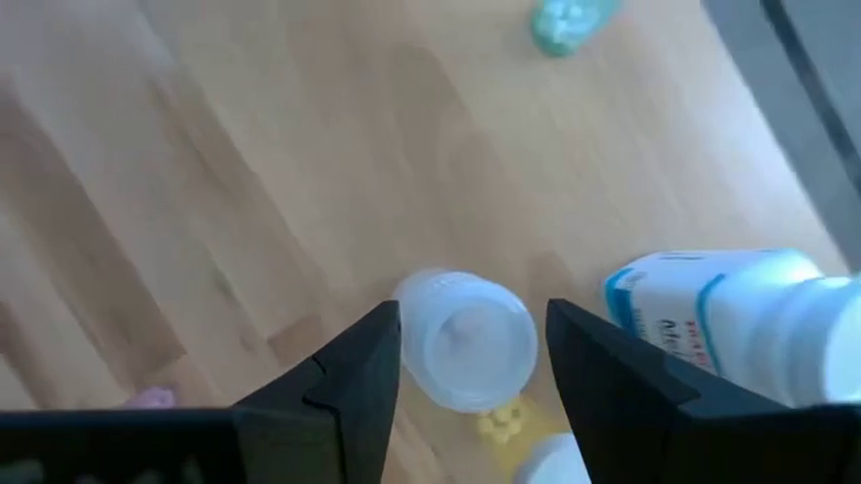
Question: Do you agree or disagree: the gripper isn't to the left of the blue label near 680,312 in the wrist camera image.
Answer: disagree

Question: Would cropping away the left half of this picture keep the blue label near 680,312 in view?
Answer: yes

Question: Should a centred tool travel towards or away from the right side of the frame to grab the green bottle near 565,22?
Answer: towards

